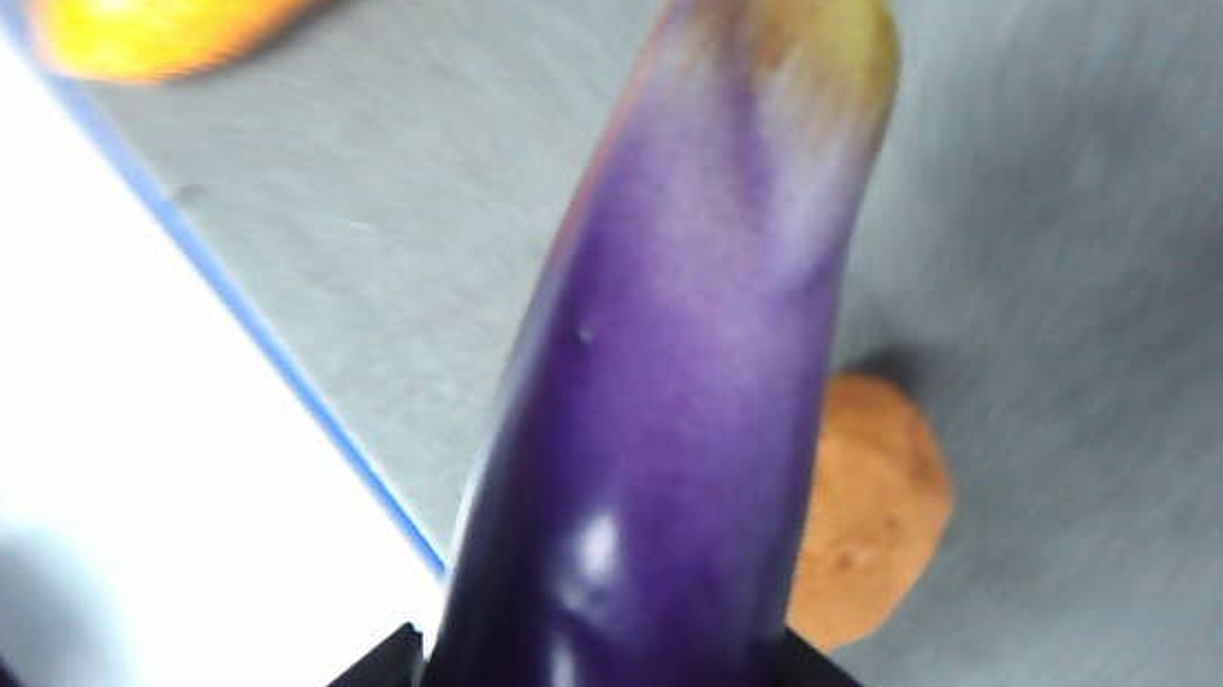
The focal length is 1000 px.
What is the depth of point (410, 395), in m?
0.29
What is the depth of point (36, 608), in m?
0.31
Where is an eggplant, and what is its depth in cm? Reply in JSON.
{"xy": [599, 674], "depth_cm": 8.7}
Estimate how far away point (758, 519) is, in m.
0.10
